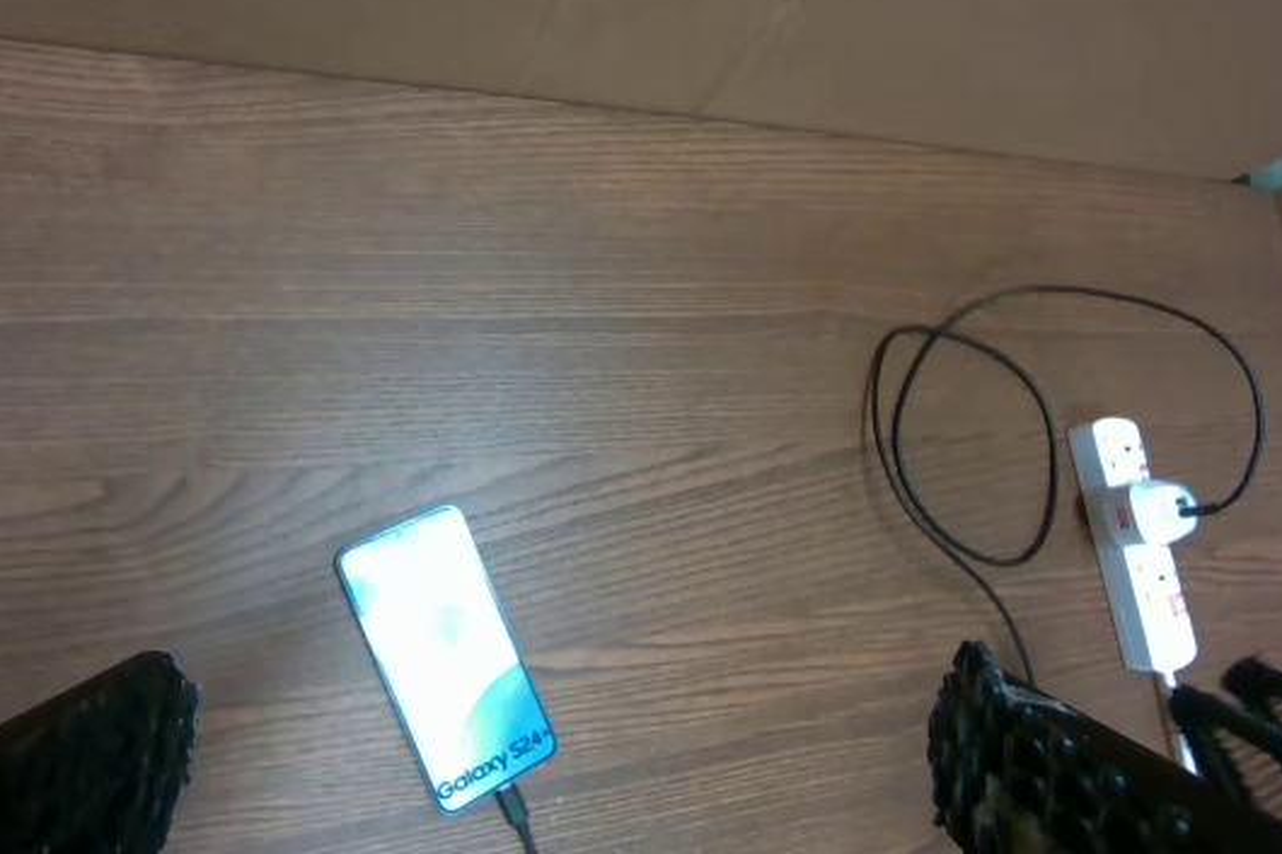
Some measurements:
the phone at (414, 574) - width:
0.072 m
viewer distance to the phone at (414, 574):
0.450 m
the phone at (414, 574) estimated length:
0.159 m
